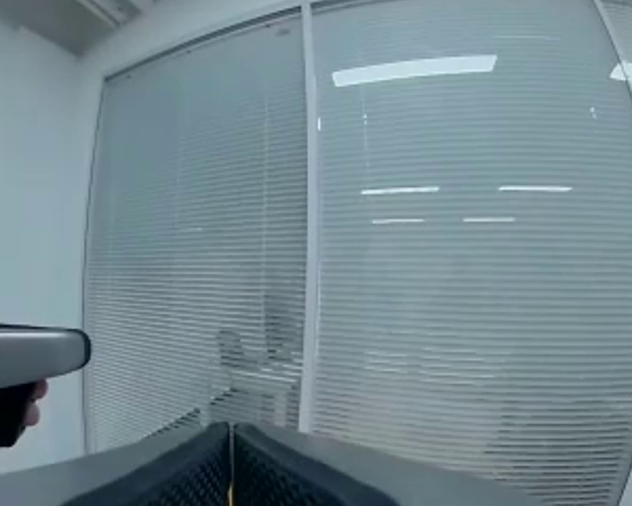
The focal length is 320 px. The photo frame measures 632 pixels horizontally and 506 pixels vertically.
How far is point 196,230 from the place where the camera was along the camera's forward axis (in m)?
1.192

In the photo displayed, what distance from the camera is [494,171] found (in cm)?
97.1

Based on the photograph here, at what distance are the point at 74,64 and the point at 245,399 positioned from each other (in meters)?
2.166

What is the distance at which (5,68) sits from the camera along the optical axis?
40.39 inches

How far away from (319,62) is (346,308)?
90.2 cm

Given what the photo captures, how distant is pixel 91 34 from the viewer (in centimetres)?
148.8

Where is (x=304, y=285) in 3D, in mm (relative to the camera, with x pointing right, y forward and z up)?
(-37, 1072, -109)

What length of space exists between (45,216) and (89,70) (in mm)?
948

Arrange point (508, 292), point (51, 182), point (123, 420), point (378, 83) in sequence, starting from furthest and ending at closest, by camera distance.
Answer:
1. point (51, 182)
2. point (123, 420)
3. point (378, 83)
4. point (508, 292)

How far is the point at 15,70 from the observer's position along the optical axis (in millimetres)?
1085

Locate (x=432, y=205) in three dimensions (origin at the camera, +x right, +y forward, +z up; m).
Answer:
(0.363, 1.003, 0.145)

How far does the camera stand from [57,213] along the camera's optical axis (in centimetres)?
134.8

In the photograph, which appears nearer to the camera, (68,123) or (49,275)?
(49,275)

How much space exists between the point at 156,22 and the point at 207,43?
434 millimetres

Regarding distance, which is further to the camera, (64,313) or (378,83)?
(64,313)

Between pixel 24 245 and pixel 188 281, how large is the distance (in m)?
0.938

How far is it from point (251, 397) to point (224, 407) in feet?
0.427

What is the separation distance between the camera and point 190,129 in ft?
4.086

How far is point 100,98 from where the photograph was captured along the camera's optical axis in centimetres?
139.1

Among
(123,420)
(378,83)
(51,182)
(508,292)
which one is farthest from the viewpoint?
(51,182)

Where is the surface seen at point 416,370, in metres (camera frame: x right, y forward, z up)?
(0.315, 0.962, -0.349)

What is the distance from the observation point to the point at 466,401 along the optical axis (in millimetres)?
918

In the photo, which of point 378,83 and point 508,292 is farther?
point 378,83
